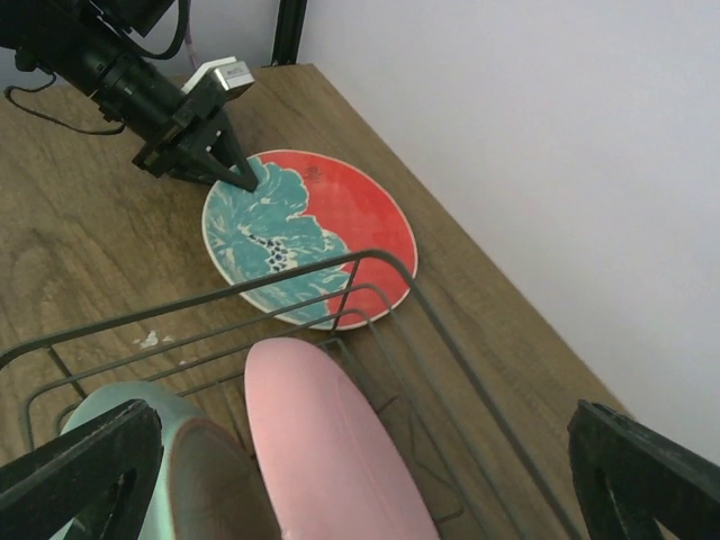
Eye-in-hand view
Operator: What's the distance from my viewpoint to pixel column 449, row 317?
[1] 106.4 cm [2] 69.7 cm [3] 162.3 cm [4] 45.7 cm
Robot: [4]
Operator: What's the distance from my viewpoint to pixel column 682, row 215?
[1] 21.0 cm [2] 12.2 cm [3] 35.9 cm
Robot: [3]
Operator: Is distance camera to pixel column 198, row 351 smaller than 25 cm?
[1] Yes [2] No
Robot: [2]
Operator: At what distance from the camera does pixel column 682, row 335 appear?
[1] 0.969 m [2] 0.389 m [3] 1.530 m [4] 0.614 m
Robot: [2]
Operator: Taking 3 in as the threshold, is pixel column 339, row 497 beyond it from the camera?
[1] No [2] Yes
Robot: [2]
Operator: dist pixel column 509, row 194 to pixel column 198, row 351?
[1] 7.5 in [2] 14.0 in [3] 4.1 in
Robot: [2]
